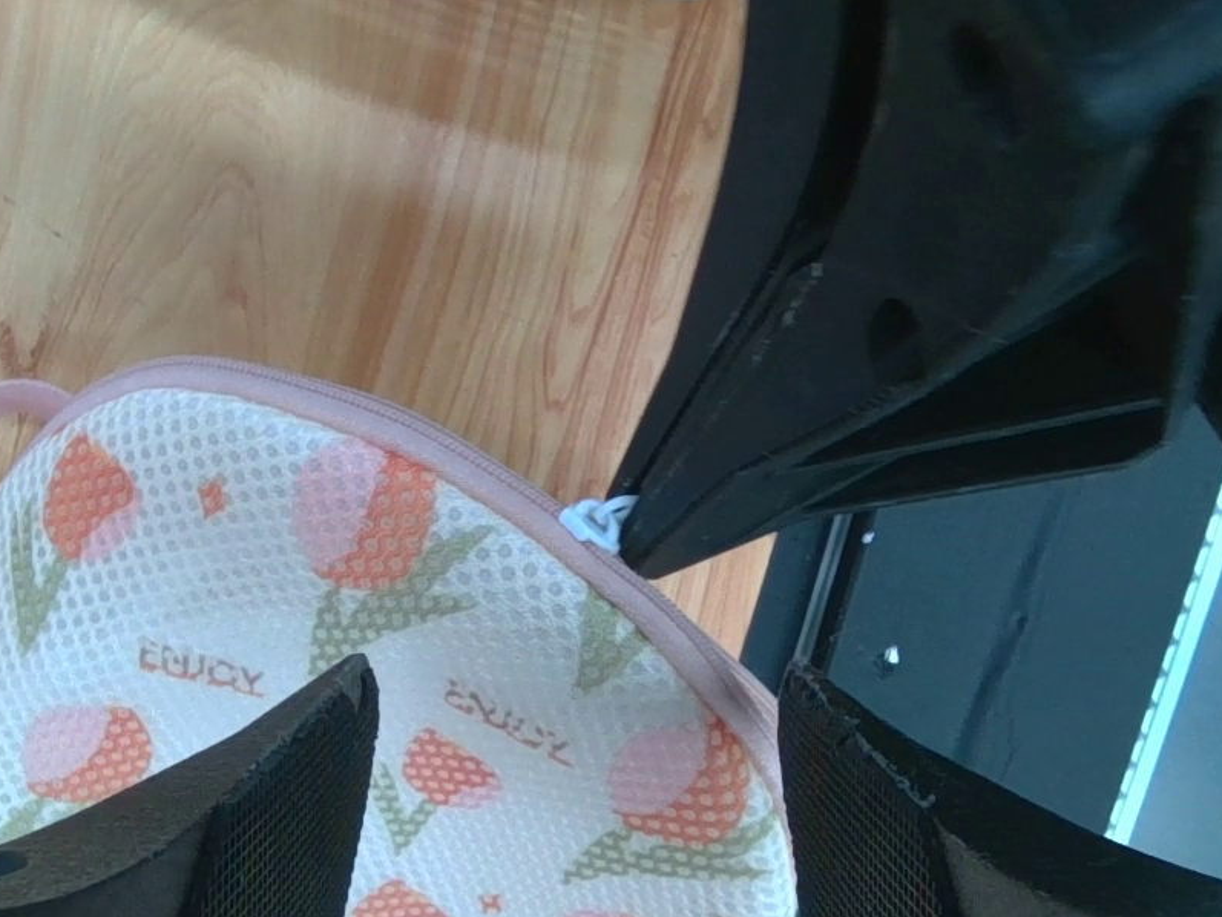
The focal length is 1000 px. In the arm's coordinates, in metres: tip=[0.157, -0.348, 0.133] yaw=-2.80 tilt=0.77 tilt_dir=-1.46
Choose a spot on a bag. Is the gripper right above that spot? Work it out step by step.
Bag: at (459, 689)
Where the gripper would land: (566, 678)
Error right in the picture ≈ -0.015 m
Error up in the picture ≈ -0.004 m
Picture right, in the arm's axes = (cos(yaw), sin(yaw)) = (cos(-2.80), sin(-2.80)) = (-0.942, -0.335)
Picture up, in the arm's axes = (-sin(yaw), cos(yaw)) = (0.335, -0.942)
Move = error right * picture right + error up * picture up = -0.015 * (-0.942, -0.335) + (-0.004) * (0.335, -0.942) = (0.013, 0.009) m
New position = tip + move = (0.157, -0.348) + (0.013, 0.009) = (0.170, -0.339) m
Distance to move = sqrt(0.013^2 + 0.009^2) = 0.016 m
Lined up (within 0.02 m)? 0.016 < 0.02, so yes
